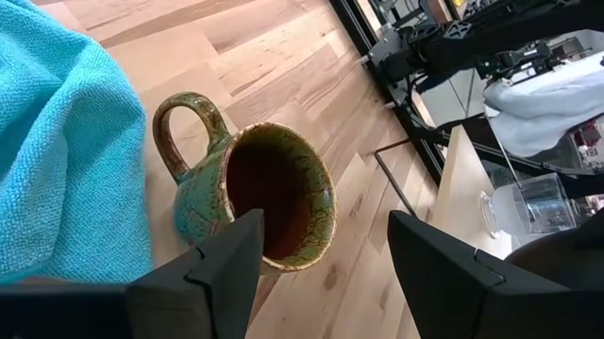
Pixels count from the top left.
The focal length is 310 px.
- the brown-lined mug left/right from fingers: 4.7 centimeters left.
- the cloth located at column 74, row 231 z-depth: 19.6 centimeters.
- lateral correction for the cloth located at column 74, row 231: 15.9 centimeters left.
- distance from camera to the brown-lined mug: 25.8 centimeters.
